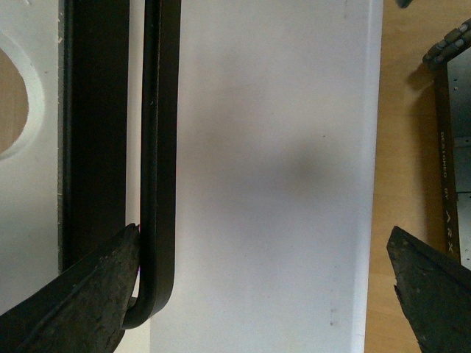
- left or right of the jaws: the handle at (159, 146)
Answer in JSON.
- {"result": "left"}
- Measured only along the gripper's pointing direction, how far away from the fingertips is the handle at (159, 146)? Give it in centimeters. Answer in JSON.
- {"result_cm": 0.6}
